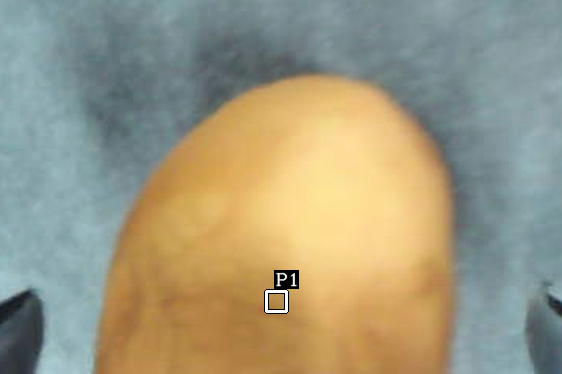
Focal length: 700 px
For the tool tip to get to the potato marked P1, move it 4 millimeters left, 22 millimeters up and 22 millimeters back.
